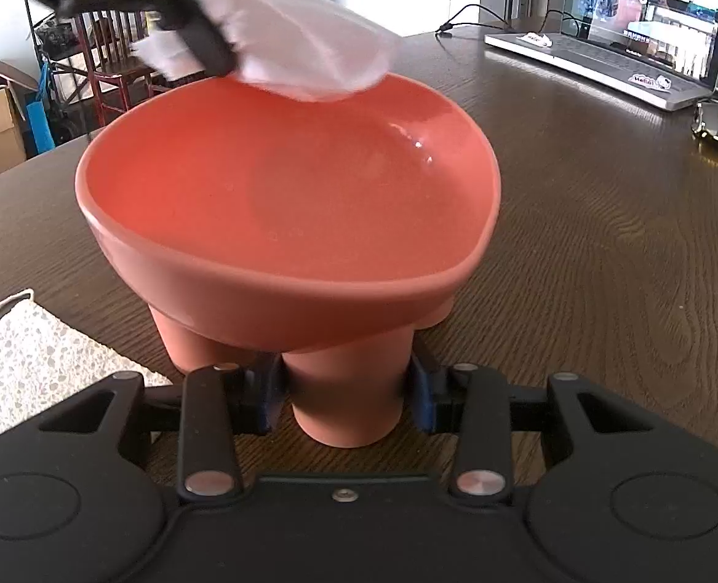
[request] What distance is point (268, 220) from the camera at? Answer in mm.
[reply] Roughly 145 millimeters
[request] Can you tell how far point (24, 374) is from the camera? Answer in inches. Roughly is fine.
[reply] Roughly 6 inches
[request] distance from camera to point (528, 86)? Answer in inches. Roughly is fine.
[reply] Roughly 18 inches
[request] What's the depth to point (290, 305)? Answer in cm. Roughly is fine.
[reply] Roughly 8 centimeters
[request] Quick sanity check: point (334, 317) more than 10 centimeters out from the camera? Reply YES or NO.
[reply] NO
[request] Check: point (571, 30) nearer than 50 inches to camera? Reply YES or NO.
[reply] YES
